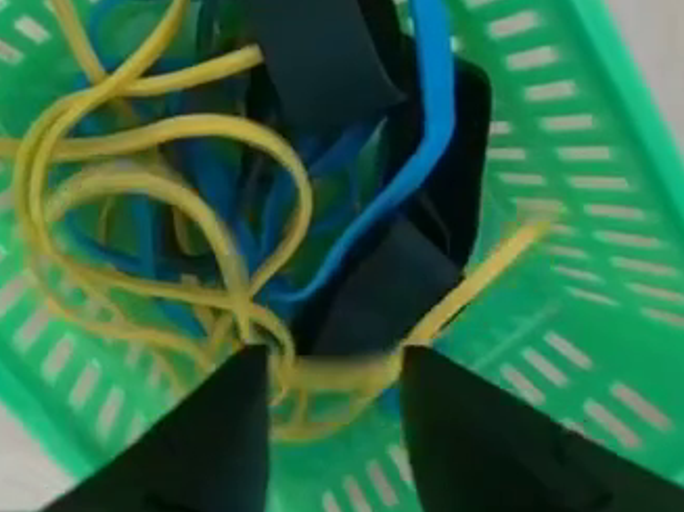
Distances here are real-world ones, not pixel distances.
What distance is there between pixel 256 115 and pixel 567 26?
0.057m

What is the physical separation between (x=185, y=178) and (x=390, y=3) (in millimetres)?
51

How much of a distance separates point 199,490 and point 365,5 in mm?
86

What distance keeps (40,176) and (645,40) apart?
0.146 meters

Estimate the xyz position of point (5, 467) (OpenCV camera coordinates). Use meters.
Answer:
(-0.084, 0.053, 0.161)

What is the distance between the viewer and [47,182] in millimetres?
124

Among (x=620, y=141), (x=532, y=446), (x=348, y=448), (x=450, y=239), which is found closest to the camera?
(x=532, y=446)

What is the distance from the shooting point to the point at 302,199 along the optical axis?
0.131 m

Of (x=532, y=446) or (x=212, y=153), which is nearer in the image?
(x=532, y=446)

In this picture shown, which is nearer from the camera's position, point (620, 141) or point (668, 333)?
point (620, 141)

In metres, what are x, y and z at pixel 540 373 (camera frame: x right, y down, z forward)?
(0.048, 0.029, 0.171)

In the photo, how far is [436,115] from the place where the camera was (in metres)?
0.123

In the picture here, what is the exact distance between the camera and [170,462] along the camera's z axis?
65 mm

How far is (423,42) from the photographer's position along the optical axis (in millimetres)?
122

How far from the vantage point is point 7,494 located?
0.163 meters

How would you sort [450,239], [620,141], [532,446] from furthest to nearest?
[450,239], [620,141], [532,446]

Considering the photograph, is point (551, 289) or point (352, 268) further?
point (551, 289)

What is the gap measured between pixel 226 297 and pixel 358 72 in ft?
0.168

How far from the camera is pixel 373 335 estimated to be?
0.484 feet

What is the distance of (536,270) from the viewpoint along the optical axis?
177mm

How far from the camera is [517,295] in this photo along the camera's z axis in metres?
0.181

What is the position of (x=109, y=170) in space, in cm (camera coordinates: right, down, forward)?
(-4.4, -1.6, 12.5)
